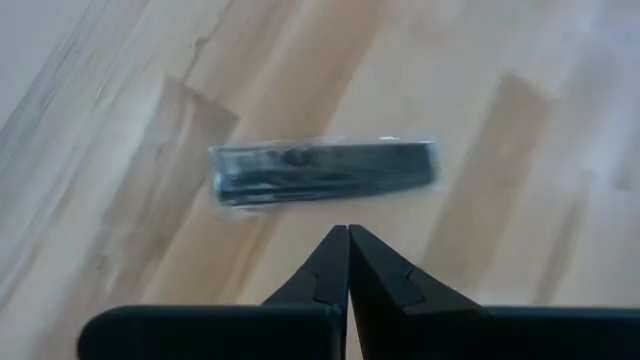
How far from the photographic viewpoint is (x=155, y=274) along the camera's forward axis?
0.160 m

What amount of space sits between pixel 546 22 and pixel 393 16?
117 mm

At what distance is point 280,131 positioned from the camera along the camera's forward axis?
0.176m

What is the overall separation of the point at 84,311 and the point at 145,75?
0.387 ft

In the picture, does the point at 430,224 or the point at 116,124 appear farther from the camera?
the point at 430,224

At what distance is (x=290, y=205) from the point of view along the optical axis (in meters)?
0.177

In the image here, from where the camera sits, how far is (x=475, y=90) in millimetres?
207

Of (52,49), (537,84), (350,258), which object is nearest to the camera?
(350,258)

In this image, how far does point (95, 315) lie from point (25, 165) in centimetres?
7.7

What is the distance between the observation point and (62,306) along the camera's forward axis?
0.151 m

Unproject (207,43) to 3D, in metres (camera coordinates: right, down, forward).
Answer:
(-0.059, -0.072, 0.167)

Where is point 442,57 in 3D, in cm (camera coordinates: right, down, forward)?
(7.5, -7.8, 20.1)

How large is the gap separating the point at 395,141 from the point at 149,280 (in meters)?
0.152

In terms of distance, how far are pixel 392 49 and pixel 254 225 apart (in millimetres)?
130

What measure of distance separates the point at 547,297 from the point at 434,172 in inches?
4.84

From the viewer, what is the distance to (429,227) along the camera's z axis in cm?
19.8

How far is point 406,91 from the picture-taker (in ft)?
0.639

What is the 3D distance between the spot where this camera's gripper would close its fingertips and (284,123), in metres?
0.090

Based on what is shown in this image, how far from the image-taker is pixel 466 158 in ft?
0.672

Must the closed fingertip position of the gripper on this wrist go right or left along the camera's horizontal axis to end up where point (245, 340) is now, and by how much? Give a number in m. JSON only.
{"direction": "left", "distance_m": 0.018}

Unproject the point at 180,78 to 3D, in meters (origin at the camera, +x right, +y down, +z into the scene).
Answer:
(-0.072, -0.053, 0.164)

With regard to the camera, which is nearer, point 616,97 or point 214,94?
point 214,94

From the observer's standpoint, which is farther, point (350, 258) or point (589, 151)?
point (589, 151)

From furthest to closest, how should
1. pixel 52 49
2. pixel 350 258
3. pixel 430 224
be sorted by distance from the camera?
1. pixel 430 224
2. pixel 52 49
3. pixel 350 258

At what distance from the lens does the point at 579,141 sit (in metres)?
0.228

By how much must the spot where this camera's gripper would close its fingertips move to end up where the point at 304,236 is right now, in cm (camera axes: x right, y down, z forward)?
(-2.0, 1.0, 7.0)

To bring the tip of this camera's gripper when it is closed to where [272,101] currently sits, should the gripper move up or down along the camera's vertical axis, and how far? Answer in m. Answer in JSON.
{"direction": "up", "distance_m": 0.063}
